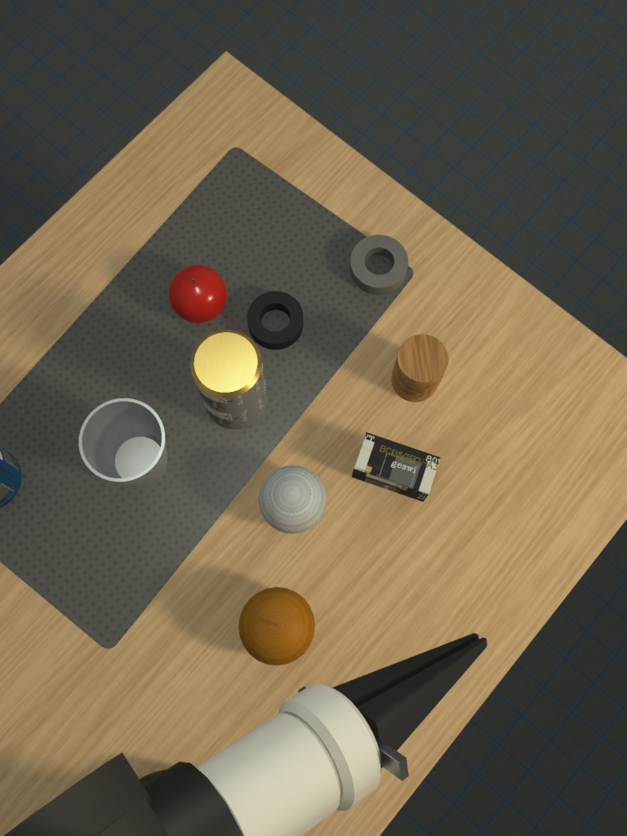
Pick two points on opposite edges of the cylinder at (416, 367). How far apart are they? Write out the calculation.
Actual size ≈ 4.8 cm
Opposite edges: (396, 360), (442, 376)
Size in the image = √((442 - 396)² + (376 - 360)²) = 49 px
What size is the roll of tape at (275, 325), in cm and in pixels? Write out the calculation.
Actual size ≈ 6.2 cm
Opposite edges: (275, 291), (275, 349)
Size in the image = 349 - 291 = 58 px
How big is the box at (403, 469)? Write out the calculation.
Actual size ≈ 7.7 cm
Opposite edges: (358, 454), (433, 480)
Size in the image = √((433 - 358)² + (480 - 454)²) = 79 px
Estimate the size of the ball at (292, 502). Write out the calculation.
Actual size ≈ 6.5 cm
Opposite edges: (292, 465), (292, 533)
Size in the image = 533 - 465 = 68 px
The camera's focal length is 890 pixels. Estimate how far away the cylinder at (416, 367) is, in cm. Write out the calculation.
Depth = focal length × actual size / size in the image = 890 × 4.8 / 49 = 87.2 cm
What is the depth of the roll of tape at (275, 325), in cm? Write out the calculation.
Depth = focal length × actual size / size in the image = 890 × 6.2 / 58 = 95.1 cm
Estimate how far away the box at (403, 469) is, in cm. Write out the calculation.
Depth = focal length × actual size / size in the image = 890 × 7.7 / 79 = 86.7 cm
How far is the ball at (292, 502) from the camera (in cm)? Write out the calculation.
Depth = focal length × actual size / size in the image = 890 × 6.5 / 68 = 85.1 cm
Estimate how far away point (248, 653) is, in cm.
86.3
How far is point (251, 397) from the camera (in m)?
0.837
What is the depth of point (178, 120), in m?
1.017
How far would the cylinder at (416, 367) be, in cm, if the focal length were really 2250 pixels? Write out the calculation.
Depth = focal length × actual size / size in the image = 2250 × 4.8 / 49 = 220.4 cm
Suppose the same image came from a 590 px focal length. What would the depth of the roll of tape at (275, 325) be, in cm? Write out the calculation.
Depth = focal length × actual size / size in the image = 590 × 6.2 / 58 = 63.1 cm
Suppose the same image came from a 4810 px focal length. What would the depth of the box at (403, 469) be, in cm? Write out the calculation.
Depth = focal length × actual size / size in the image = 4810 × 7.7 / 79 = 468.8 cm
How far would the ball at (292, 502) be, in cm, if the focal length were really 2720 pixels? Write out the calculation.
Depth = focal length × actual size / size in the image = 2720 × 6.5 / 68 = 260.0 cm
